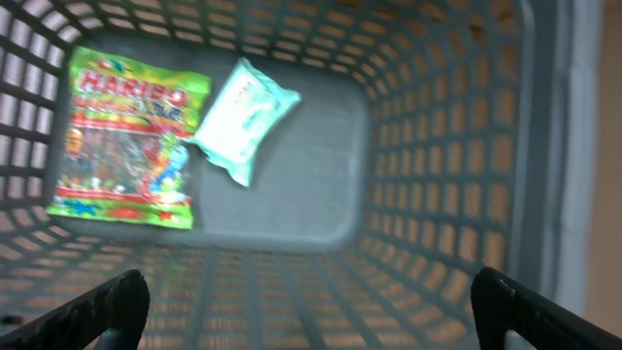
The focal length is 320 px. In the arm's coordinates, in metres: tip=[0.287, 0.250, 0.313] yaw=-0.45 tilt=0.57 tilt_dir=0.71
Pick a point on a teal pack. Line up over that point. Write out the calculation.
Teal pack: pixel (254, 103)
Spot straight below the gripper: (250, 217)
Error right in the image ~ -0.001 m
Error up in the image ~ 0.131 m
Image right, in the arm's axes = (cos(yaw), sin(yaw)) = (cos(-0.45), sin(-0.45)) = (0.900, -0.435)
Image up, in the arm's axes = (-sin(yaw), cos(yaw)) = (0.435, 0.900)
Move = error right * image right + error up * image up = -0.001 * (0.900, -0.435) + 0.131 * (0.435, 0.900) = (0.056, 0.118) m
Target = tip + move = (0.287, 0.250) + (0.056, 0.118) = (0.343, 0.368) m
Length of the move = sqrt(0.056**2 + 0.118**2) = 0.131 m
Lined up before the move (within 0.02 m)? 0.131 >= 0.02, so no
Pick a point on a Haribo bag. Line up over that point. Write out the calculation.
Haribo bag: pixel (137, 101)
Spot straight below the gripper: (250, 217)
Error right in the image ~ -0.123 m
Error up in the image ~ 0.124 m
Image right, in the arm's axes = (cos(yaw), sin(yaw)) = (cos(-0.45), sin(-0.45)) = (0.900, -0.435)
Image up, in the arm's axes = (-sin(yaw), cos(yaw)) = (0.435, 0.900)
Move = error right * image right + error up * image up = -0.123 * (0.900, -0.435) + 0.124 * (0.435, 0.900) = (-0.057, 0.165) m
Target = tip + move = (0.287, 0.250) + (-0.057, 0.165) = (0.230, 0.415) m
Length of the move = sqrt((-0.057)**2 + 0.165**2) = 0.175 m
Lined up before the move (within 0.02 m)? 0.175 >= 0.02, so no
